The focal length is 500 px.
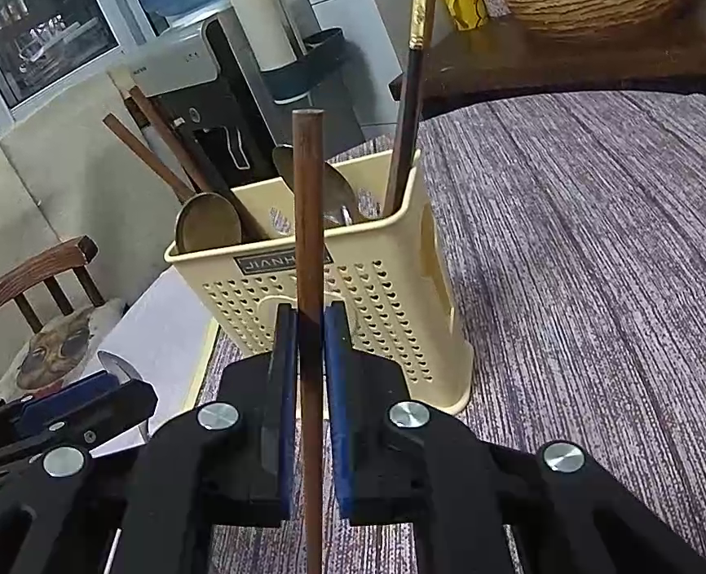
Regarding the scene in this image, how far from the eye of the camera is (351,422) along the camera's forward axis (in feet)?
0.281

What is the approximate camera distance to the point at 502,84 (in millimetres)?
744

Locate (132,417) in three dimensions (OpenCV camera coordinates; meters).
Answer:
(-0.090, 0.058, 0.192)

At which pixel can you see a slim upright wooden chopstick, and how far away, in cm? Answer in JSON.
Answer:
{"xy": [308, 248], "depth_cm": 11.7}

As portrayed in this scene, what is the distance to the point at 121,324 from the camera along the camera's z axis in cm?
54.0

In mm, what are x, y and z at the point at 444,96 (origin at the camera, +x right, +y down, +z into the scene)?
(169, -334, 843)

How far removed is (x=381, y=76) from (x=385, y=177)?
0.779 metres

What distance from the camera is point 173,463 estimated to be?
0.229ft

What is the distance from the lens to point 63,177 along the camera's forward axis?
913mm

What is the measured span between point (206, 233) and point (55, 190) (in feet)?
2.715

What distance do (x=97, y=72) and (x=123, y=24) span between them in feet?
0.481

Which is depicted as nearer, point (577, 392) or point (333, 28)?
point (577, 392)

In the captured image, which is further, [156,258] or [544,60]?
[156,258]

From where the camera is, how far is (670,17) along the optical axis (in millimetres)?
605

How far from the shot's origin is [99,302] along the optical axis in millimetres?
848

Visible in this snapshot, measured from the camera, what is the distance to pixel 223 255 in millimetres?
253

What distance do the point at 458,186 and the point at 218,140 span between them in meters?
0.652
